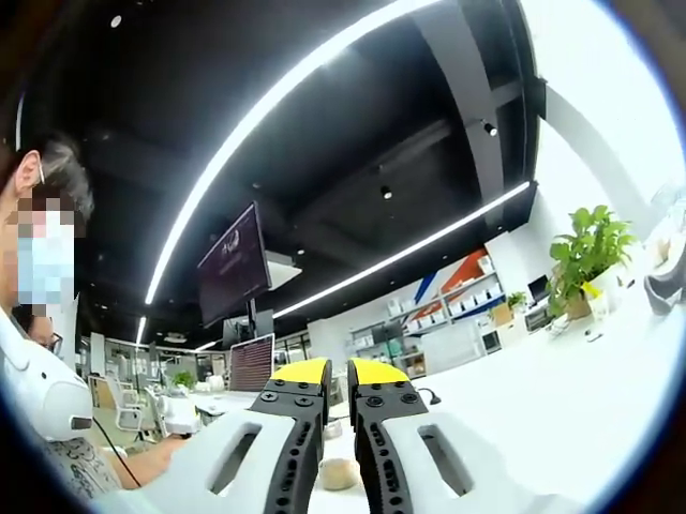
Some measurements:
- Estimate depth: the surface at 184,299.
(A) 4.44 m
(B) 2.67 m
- A
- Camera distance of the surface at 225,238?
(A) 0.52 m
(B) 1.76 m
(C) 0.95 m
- C
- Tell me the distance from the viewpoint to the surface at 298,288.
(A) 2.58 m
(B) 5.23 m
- B
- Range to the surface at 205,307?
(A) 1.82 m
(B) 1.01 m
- B
